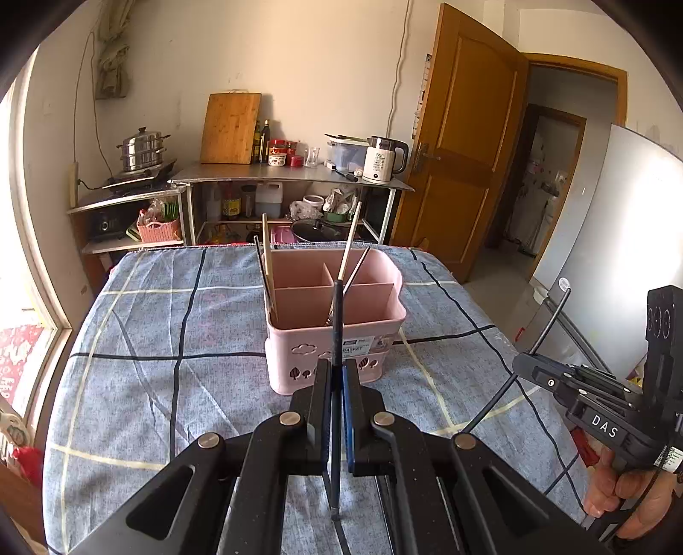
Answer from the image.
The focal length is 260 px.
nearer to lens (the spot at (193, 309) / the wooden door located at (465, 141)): the spot at (193, 309)
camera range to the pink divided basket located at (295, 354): 10.4 inches
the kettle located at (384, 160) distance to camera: 44.9 inches
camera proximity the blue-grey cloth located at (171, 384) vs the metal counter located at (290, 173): the blue-grey cloth
